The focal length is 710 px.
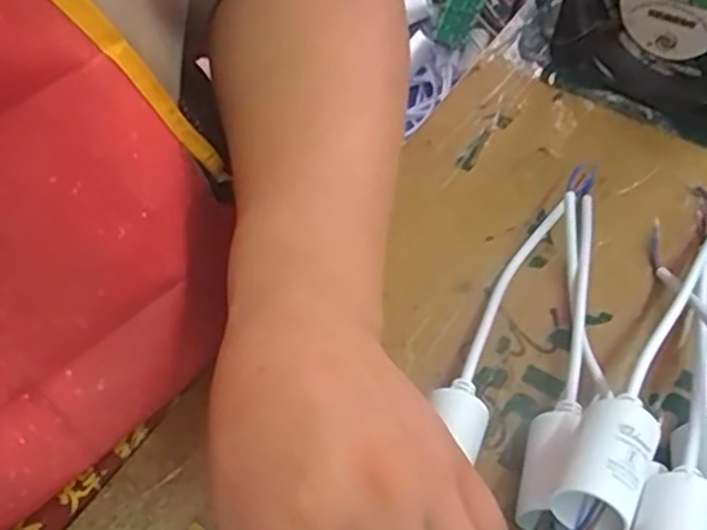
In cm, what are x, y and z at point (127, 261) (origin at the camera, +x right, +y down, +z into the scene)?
(-8.1, 0.1, 25.6)

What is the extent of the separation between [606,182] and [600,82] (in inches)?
3.49

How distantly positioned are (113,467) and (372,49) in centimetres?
20.7

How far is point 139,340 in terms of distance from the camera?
0.264 metres

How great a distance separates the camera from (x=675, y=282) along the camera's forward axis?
334mm

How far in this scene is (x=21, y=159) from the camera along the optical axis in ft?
0.744

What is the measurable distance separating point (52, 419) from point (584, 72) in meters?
0.361

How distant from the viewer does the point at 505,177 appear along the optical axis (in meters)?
0.394

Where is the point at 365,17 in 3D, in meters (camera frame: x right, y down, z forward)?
(0.005, -0.102, 0.325)

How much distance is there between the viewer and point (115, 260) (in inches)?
9.95

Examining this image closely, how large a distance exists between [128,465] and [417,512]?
142 millimetres

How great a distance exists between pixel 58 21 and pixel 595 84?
1.069ft

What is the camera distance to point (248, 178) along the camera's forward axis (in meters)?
0.298

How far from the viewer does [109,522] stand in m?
0.271

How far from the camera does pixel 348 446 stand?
0.672 feet

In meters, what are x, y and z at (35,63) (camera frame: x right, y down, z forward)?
(-0.094, -0.057, 0.221)

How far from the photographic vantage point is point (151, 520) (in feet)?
0.888
